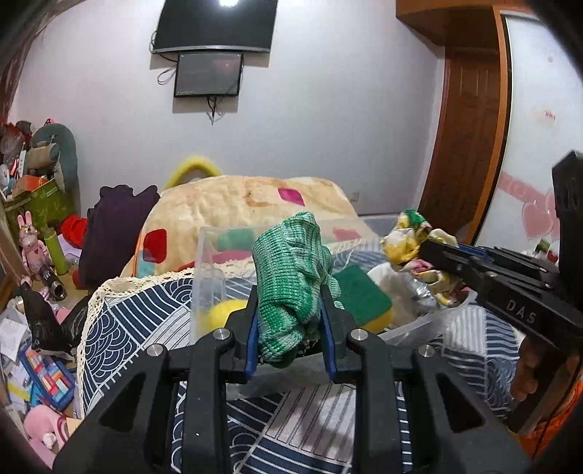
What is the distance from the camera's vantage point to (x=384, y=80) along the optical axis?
4.692ft

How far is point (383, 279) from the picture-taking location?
210 mm

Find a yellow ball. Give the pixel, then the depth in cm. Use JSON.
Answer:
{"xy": [220, 314], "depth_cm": 15.2}

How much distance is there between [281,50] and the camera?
43.55 inches

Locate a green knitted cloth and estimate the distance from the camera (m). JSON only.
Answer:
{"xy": [292, 270], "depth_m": 0.095}

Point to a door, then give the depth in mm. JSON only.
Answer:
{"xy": [463, 146], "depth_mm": 1544}

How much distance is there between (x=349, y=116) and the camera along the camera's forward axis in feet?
4.975

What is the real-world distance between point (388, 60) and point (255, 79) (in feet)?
3.832

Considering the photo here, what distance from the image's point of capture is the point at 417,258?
0.502ft

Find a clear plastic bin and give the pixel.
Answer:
(208, 263)

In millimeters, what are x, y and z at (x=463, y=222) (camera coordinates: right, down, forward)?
(1632, -128, 1670)

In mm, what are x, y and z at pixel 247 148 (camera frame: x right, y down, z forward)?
(-294, -584, 1399)

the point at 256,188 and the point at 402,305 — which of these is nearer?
the point at 402,305

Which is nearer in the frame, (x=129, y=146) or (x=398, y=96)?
(x=129, y=146)

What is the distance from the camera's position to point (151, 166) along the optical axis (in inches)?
47.53

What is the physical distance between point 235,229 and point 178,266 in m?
0.335

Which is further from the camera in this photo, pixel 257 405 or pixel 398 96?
pixel 398 96

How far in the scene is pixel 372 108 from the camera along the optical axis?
153.7 centimetres

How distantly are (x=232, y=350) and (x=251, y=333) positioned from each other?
0.011m

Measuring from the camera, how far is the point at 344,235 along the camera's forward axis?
29.7 centimetres

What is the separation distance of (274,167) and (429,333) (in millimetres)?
1507
